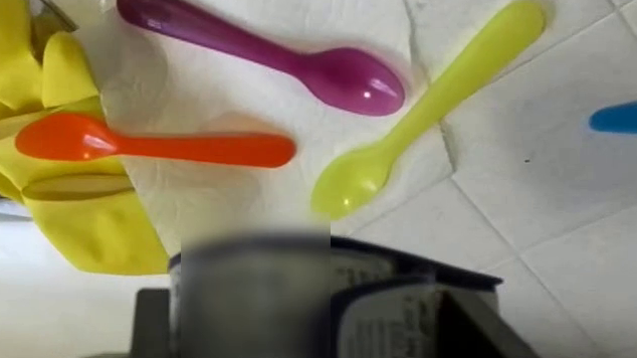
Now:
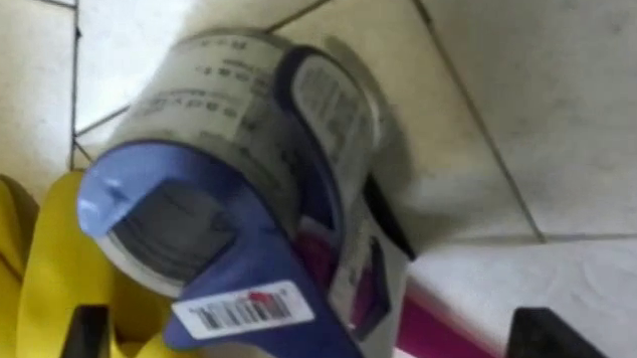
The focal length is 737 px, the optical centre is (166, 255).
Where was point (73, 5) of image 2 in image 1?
out of view
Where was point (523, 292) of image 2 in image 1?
out of view
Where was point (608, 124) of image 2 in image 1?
out of view
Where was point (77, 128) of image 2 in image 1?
out of view
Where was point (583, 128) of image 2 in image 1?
out of view
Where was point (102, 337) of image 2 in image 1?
on the gripper
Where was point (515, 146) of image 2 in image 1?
out of view
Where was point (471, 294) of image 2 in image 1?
out of view
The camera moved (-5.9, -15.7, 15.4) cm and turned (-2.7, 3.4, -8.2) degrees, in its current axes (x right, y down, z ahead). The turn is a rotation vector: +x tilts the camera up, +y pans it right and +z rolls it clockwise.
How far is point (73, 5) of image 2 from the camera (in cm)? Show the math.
In image 1: out of view, so can't triangulate
Depth by eye ≈ 19.7 cm
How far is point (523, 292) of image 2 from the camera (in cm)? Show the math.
In image 1: out of view, so can't triangulate
Depth by eye ≈ 21.3 cm
